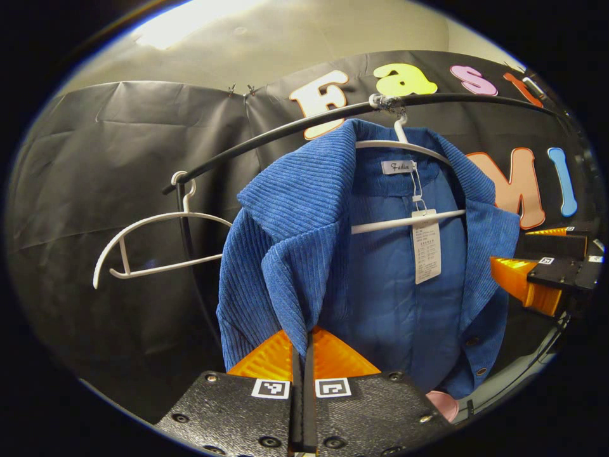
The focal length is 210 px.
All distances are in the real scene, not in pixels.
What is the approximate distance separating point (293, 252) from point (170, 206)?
493 mm

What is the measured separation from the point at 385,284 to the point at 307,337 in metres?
0.114

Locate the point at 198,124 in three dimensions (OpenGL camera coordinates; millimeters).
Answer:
(-378, 424, -566)

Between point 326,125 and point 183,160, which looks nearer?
point 183,160

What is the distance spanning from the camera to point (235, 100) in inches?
30.09

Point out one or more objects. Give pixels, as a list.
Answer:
- empty hanger (151, 244)

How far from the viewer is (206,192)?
55.0cm

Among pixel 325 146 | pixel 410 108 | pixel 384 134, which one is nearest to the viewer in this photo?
pixel 325 146

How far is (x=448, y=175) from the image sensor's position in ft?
0.646

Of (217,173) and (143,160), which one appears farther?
(217,173)

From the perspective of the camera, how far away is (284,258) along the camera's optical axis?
10.5 cm

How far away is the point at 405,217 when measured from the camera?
0.184 meters

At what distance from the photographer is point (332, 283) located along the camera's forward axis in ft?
0.425

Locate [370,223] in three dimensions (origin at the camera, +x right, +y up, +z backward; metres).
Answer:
(0.061, 0.005, -0.178)

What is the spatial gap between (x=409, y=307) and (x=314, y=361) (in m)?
0.150

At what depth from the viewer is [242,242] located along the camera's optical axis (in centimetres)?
11.7

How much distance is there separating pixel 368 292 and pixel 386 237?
6.3 cm

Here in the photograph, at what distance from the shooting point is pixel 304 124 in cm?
22.4
